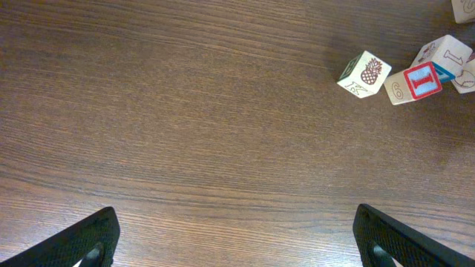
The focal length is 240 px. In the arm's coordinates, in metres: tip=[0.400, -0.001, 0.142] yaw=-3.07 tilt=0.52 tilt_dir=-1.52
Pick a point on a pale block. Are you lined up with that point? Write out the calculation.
Pale block: pixel (446, 51)
Where the gripper would land: (234, 176)
Gap right in the image ≈ 0.198 m
Gap up in the image ≈ 0.122 m
Image right, in the arm's axes = (cos(yaw), sin(yaw)) = (cos(-3.07), sin(-3.07)) = (-0.997, -0.072)
Image up, in the arm's axes = (-sin(yaw), cos(yaw)) = (0.072, -0.997)
Move = gap right * image right + gap up * image up = 0.198 * (-0.997, -0.072) + 0.122 * (0.072, -0.997) = (-0.189, -0.136) m
Target = tip + move = (0.400, -0.001) + (-0.189, -0.136) = (0.211, -0.137) m
Distance to move = sqrt((-0.189)^2 + (-0.136)^2) = 0.233 m
Lined up (within 0.02 m)? 0.233 >= 0.02, so no
